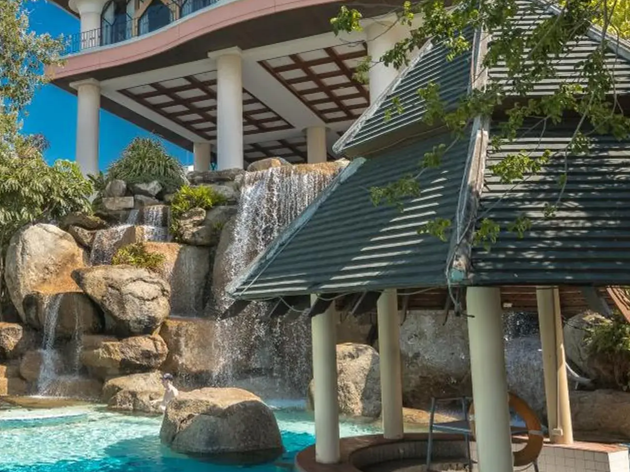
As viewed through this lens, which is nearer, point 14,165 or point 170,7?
point 14,165

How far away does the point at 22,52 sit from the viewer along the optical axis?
16803 mm

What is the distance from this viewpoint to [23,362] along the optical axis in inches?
731

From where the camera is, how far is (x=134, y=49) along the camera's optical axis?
30675 millimetres

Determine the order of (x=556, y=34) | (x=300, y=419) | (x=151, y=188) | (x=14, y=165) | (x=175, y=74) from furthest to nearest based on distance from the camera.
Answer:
(x=175, y=74) → (x=151, y=188) → (x=14, y=165) → (x=300, y=419) → (x=556, y=34)

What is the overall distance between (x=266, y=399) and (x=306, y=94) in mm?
20563

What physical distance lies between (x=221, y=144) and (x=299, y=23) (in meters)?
5.43

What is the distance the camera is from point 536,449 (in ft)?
25.9

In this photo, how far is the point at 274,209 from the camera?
69.2 ft

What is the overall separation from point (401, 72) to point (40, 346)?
12.4 m

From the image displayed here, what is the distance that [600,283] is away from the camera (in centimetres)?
645

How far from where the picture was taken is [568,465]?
987 centimetres

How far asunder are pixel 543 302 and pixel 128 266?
1151 centimetres

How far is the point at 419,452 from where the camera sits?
10.7 m

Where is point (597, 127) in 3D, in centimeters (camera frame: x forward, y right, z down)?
(556, 186, -76)

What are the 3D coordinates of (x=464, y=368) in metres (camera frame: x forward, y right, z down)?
(16.53, 2.94, 2.73)

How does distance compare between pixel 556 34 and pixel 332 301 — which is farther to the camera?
pixel 332 301

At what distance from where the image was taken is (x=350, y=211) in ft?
29.4

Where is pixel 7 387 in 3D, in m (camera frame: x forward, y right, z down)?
(18.13, -7.99, 3.99)

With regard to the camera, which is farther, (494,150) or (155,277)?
(155,277)

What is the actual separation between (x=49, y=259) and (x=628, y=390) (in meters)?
14.7

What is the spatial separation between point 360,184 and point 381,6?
37.0 ft

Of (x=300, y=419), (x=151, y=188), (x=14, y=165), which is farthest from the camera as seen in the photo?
(x=151, y=188)
